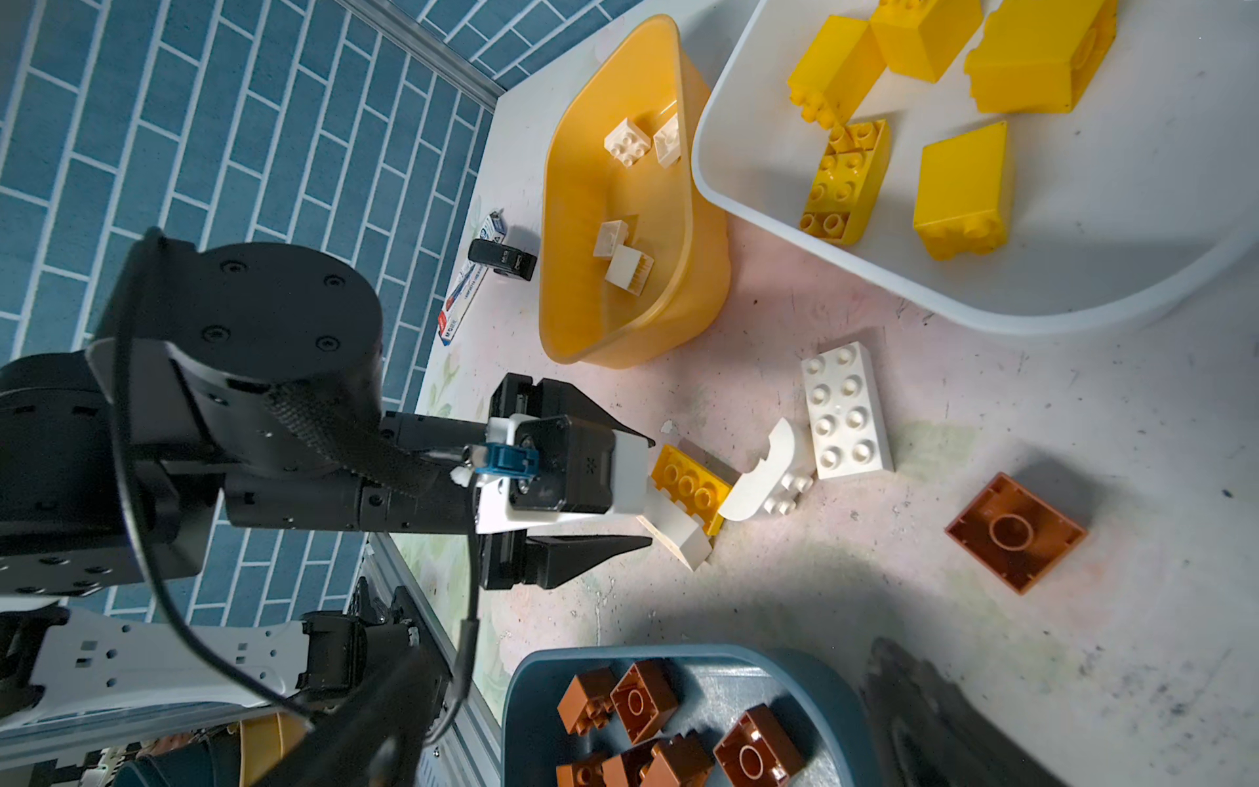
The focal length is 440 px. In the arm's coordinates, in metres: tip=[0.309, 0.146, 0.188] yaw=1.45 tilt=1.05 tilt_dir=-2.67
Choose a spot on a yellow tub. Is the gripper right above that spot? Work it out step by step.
Yellow tub: pixel (583, 192)
Spot straight below the gripper: (888, 613)
Error right in the picture ~ -0.200 m
Error up in the picture ~ 0.347 m
Picture right, in the arm's axes = (cos(yaw), sin(yaw)) = (cos(1.45), sin(1.45)) = (0.121, 0.993)
Picture up, in the arm's axes = (-sin(yaw), cos(yaw)) = (-0.993, 0.121)
Move = error right * picture right + error up * picture up = -0.200 * (0.121, 0.993) + 0.347 * (-0.993, 0.121) = (-0.369, -0.157) m
Goal = tip + move = (0.309, 0.146) + (-0.369, -0.157) = (-0.060, -0.011) m
Length of the move = sqrt((-0.369)**2 + (-0.157)**2) = 0.401 m
Lined up (within 0.02 m)? 0.401 >= 0.02, so no
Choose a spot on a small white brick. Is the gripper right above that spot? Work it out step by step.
Small white brick: pixel (841, 391)
Spot straight below the gripper: (888, 613)
Error right in the picture ~ 0.002 m
Error up in the picture ~ 0.101 m
Picture right, in the arm's axes = (cos(yaw), sin(yaw)) = (cos(1.45), sin(1.45)) = (0.121, 0.993)
Picture up, in the arm's axes = (-sin(yaw), cos(yaw)) = (-0.993, 0.121)
Move = error right * picture right + error up * picture up = 0.002 * (0.121, 0.993) + 0.101 * (-0.993, 0.121) = (-0.100, 0.014) m
Goal = tip + move = (0.309, 0.146) + (-0.100, 0.014) = (0.209, 0.160) m
Length of the move = sqrt((-0.100)**2 + 0.014**2) = 0.101 m
Lined up (within 0.02 m)? 0.101 >= 0.02, so no
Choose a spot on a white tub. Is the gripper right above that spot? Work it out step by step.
White tub: pixel (1138, 173)
Spot straight below the gripper: (888, 613)
Error right in the picture ~ 0.124 m
Error up in the picture ~ 0.162 m
Picture right, in the arm's axes = (cos(yaw), sin(yaw)) = (cos(1.45), sin(1.45)) = (0.121, 0.993)
Picture up, in the arm's axes = (-sin(yaw), cos(yaw)) = (-0.993, 0.121)
Move = error right * picture right + error up * picture up = 0.124 * (0.121, 0.993) + 0.162 * (-0.993, 0.121) = (-0.146, 0.143) m
Goal = tip + move = (0.309, 0.146) + (-0.146, 0.143) = (0.163, 0.289) m
Length of the move = sqrt((-0.146)**2 + 0.143**2) = 0.204 m
Lined up (within 0.02 m)? 0.204 >= 0.02, so no
